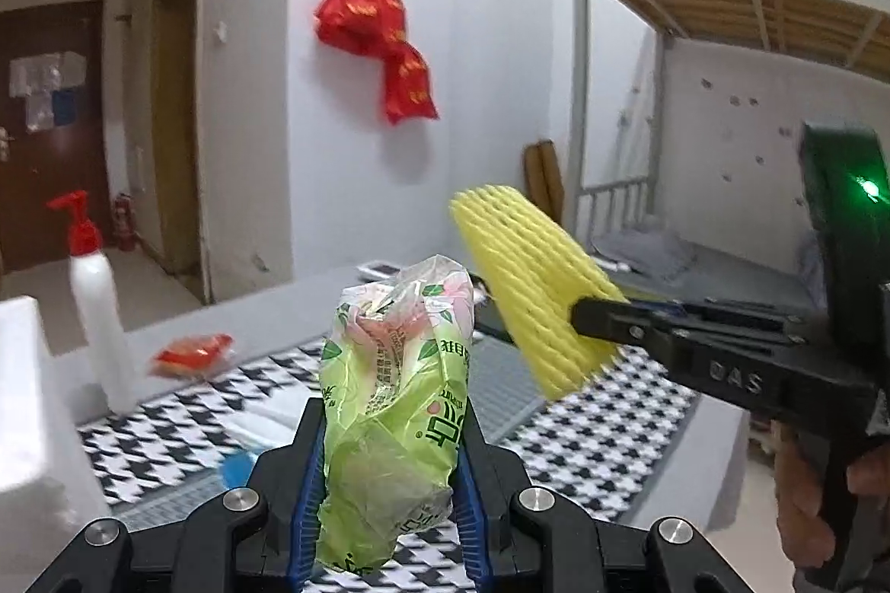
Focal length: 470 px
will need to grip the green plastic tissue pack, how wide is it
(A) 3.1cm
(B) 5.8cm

A

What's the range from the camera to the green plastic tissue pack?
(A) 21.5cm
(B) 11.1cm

B

